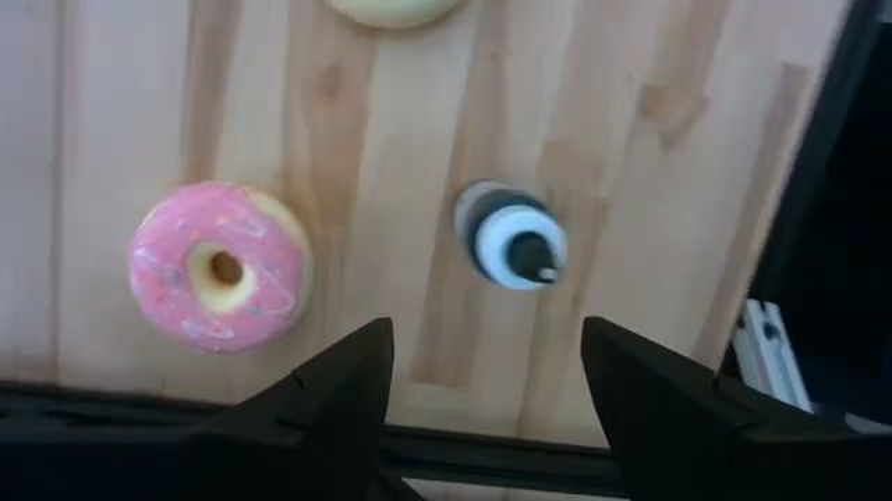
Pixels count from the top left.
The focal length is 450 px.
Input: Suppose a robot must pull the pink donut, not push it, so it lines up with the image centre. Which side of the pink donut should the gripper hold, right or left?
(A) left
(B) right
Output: B
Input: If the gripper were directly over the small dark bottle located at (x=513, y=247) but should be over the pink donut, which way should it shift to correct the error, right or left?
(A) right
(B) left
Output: B
